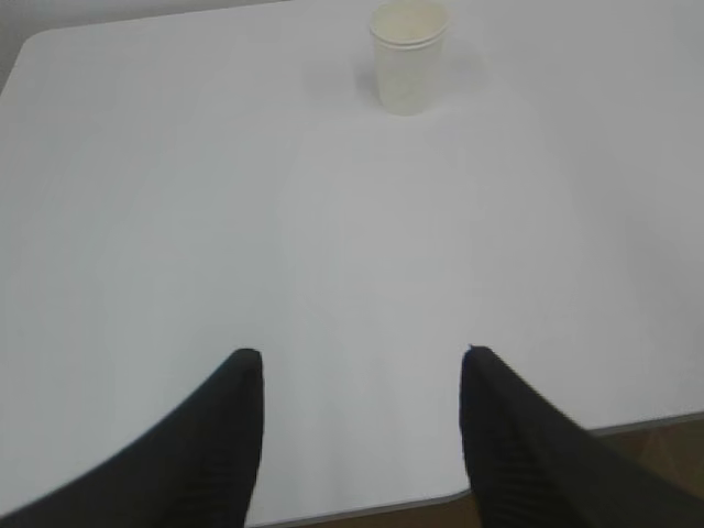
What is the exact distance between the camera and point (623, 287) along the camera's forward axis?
387 mm

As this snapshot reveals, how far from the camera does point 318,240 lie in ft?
1.410

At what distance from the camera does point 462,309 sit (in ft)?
1.258

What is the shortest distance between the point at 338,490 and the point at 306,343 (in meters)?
0.097

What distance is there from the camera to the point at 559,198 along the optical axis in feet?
1.450

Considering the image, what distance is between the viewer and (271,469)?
1.068 feet

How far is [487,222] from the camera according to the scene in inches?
16.96

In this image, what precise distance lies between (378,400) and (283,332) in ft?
0.273

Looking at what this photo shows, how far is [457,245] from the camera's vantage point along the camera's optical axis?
1.374 feet

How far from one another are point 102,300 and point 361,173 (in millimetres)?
230

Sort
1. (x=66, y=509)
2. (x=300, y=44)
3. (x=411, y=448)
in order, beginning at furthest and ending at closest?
(x=300, y=44)
(x=411, y=448)
(x=66, y=509)

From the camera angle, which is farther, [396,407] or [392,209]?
[392,209]

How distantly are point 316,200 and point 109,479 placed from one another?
38.9 centimetres

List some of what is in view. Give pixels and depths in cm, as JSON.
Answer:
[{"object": "paper cup", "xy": [409, 55], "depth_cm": 46.4}]

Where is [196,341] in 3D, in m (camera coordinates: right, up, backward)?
(-0.109, -0.067, -0.380)

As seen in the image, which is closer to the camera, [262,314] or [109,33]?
[262,314]

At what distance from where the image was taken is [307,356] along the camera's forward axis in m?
0.368

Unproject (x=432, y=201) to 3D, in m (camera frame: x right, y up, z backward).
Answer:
(0.067, 0.037, -0.448)
